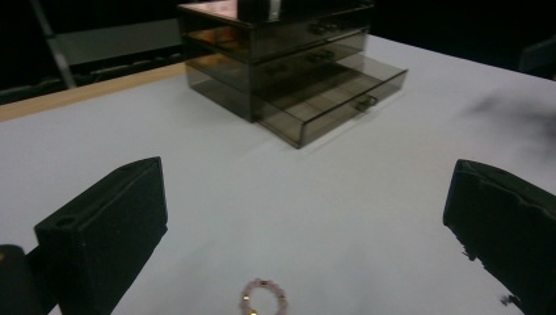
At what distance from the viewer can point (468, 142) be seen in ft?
1.032

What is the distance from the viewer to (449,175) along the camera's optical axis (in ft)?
0.886

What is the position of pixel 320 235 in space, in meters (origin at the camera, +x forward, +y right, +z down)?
(0.211, 0.031, 0.058)

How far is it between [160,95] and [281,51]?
0.171 meters

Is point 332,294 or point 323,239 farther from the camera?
point 323,239

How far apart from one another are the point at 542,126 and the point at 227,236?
0.400 meters

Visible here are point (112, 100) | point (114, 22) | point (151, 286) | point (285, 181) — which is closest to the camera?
point (151, 286)

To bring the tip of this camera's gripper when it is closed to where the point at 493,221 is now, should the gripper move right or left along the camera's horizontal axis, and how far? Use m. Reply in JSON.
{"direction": "right", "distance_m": 0.044}

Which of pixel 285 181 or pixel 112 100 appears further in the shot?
pixel 112 100

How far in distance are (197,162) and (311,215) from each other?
119 millimetres

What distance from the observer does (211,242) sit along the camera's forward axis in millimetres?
202

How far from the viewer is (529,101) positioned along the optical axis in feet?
1.313

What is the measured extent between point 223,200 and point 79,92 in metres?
0.293

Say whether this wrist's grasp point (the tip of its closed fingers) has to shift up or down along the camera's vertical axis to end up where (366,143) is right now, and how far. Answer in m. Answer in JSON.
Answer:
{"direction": "up", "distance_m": 0.023}

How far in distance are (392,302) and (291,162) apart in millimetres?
144

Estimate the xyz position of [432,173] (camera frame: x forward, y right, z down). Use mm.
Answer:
(270, 147, 15)

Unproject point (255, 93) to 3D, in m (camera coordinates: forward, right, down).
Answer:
(0.303, -0.025, -0.068)

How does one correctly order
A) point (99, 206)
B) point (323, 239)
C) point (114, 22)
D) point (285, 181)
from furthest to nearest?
1. point (114, 22)
2. point (285, 181)
3. point (323, 239)
4. point (99, 206)

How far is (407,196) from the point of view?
0.807ft

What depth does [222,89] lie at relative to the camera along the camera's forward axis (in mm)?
336

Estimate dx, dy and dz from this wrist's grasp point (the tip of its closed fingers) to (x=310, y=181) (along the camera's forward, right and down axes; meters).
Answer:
(0.142, 0.019, 0.014)

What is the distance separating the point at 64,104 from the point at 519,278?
17.31 inches

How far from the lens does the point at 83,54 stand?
5.041 ft

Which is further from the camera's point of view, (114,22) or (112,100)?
(114,22)

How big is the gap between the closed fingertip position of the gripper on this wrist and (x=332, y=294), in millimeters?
103

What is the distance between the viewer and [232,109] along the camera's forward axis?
33.7 cm

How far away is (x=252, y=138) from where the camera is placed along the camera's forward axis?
0.303 m
